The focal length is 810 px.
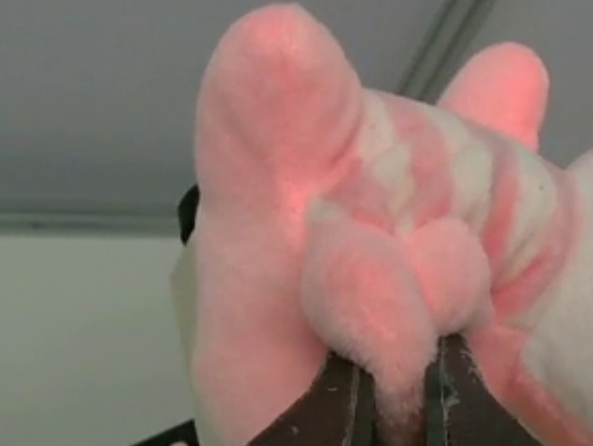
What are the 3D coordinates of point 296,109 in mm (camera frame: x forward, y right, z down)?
(149, 0, -21)

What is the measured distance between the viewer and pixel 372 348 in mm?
119

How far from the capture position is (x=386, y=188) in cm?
14.5

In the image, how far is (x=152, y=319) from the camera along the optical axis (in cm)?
71.4

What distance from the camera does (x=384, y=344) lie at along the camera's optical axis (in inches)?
4.67

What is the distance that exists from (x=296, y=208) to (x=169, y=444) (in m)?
0.24

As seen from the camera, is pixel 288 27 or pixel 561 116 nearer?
pixel 288 27

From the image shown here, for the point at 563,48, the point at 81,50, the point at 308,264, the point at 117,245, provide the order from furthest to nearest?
the point at 117,245 > the point at 81,50 > the point at 563,48 > the point at 308,264

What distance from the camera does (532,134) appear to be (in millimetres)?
198

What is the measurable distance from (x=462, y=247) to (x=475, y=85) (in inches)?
3.03

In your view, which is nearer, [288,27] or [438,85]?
[288,27]

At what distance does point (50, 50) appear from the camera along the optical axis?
688mm

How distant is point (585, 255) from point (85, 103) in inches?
25.32

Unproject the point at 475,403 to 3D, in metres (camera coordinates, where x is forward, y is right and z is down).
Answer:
(0.102, 0.023, 0.023)

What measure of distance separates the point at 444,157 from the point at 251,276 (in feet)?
0.14

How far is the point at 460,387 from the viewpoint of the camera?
0.11 meters

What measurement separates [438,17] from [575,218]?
630 millimetres

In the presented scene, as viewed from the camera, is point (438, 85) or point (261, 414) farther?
point (438, 85)

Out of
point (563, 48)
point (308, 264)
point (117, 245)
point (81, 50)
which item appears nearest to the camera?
point (308, 264)

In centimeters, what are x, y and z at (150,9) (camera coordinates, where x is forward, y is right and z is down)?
(68.0, -11.5, -17.3)

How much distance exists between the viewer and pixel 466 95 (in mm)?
200

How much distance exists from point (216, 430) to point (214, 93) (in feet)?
0.21

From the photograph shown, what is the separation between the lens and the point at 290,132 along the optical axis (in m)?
0.15
